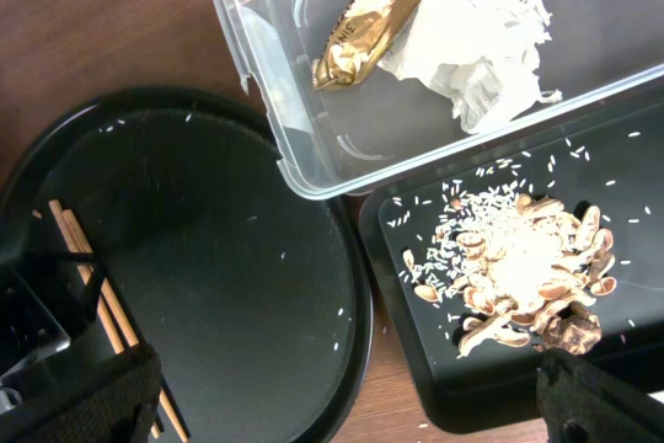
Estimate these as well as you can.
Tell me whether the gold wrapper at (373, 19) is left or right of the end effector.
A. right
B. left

A

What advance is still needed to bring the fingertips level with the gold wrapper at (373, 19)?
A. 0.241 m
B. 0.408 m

A

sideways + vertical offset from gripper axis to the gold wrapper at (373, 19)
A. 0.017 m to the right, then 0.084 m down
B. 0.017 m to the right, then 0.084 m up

B

